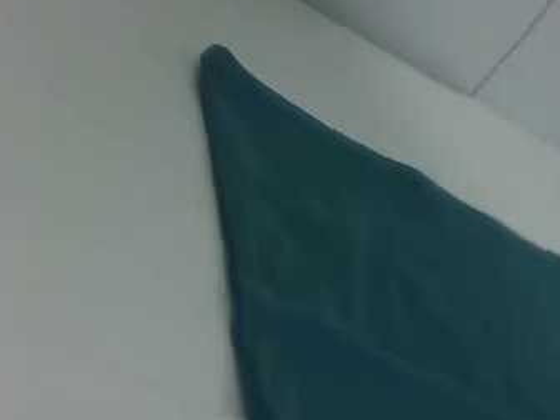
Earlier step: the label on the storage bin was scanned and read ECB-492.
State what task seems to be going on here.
It seems to involve handling or folding a piece of cloth laid on a pale surface, though the exact step isn't clear.
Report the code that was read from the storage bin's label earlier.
The storage bin's label read ECB-492.
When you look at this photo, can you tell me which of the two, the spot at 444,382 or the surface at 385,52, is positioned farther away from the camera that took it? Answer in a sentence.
The surface at 385,52 lies farther out.
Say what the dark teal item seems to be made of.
It seems to be made of soft fabric.
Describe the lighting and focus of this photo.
The photo is dim and somewhat blurry.
